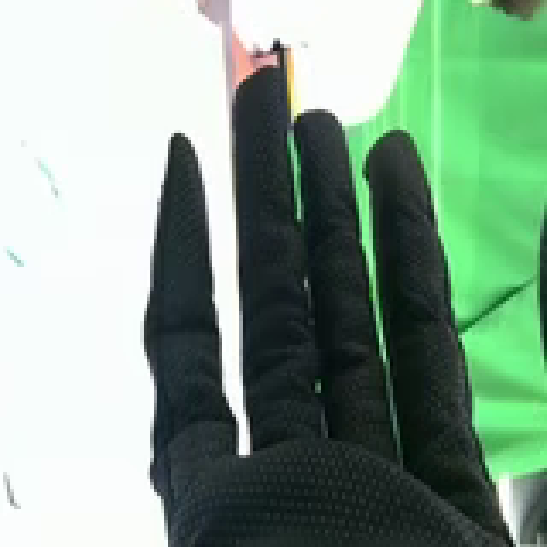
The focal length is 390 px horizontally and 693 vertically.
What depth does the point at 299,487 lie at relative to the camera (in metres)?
0.074

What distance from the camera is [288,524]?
73mm

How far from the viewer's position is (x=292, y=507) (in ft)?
0.240

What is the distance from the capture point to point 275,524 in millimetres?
73

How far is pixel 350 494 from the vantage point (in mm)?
72

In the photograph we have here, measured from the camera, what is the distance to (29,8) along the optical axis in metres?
0.179
